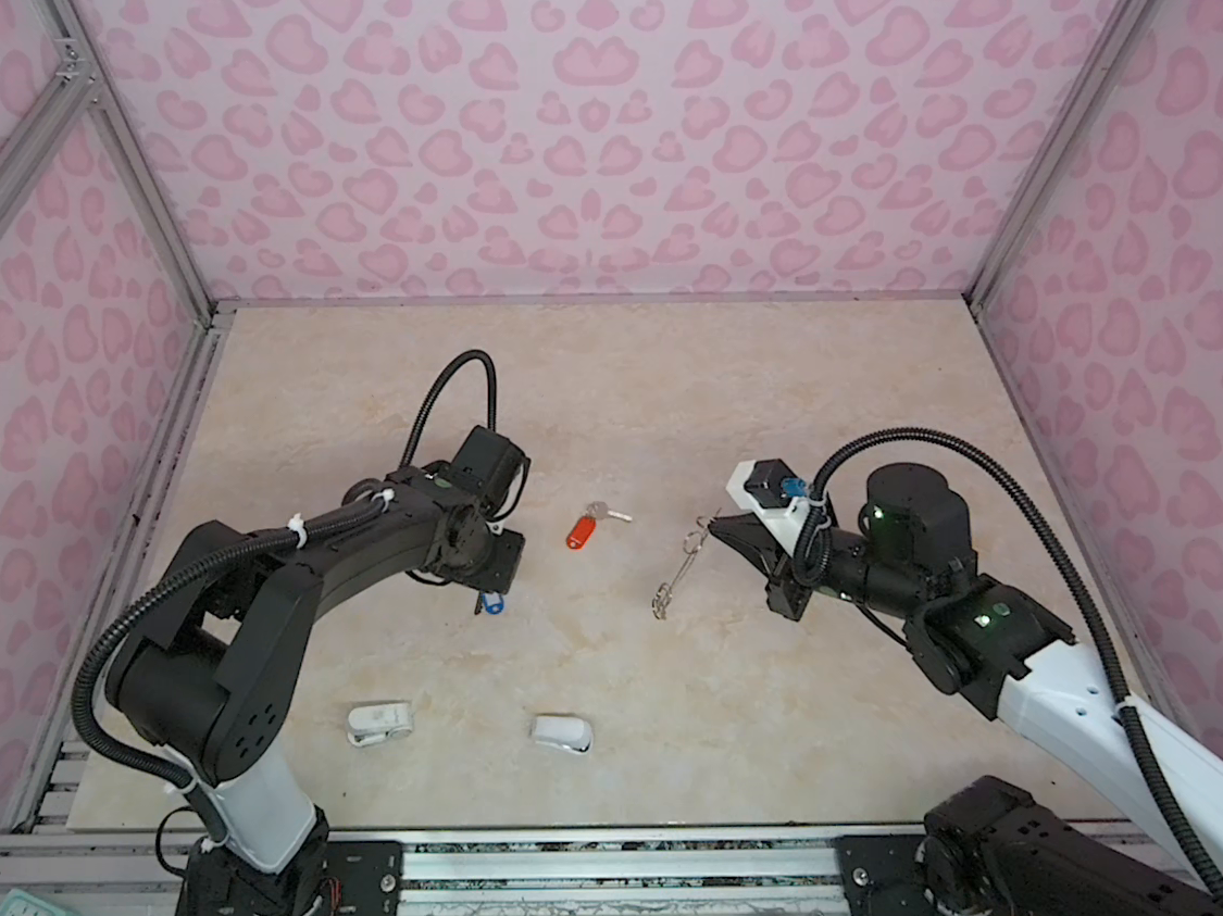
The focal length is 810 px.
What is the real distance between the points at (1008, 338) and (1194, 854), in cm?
90.8
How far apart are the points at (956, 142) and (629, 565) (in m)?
0.689
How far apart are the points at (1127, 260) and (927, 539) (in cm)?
61.9
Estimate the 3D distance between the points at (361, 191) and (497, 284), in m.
0.251
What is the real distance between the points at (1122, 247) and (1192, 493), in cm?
29.5
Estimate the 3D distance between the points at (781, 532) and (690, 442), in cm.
40.3
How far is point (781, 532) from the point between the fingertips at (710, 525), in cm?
10.7
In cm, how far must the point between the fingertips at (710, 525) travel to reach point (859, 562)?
15.0
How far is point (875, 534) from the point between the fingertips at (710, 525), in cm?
17.6
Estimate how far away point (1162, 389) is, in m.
0.917
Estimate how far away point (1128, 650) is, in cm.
93.6
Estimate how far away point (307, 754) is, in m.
0.832
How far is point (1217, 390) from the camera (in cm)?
84.7
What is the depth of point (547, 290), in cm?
125.1
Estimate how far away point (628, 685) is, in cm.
87.1
